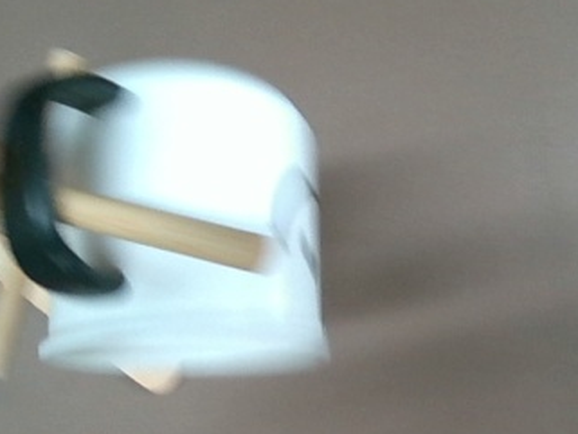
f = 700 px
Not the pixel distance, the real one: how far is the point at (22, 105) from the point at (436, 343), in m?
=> Roughly 0.375 m
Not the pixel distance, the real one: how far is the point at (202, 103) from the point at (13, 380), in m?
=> Roughly 0.350 m
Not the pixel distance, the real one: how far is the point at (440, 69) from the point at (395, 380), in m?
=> Roughly 0.233 m
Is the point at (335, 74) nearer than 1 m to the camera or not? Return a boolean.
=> True
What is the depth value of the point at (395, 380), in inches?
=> Roughly 19.8 in
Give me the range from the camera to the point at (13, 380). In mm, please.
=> Roughly 498 mm
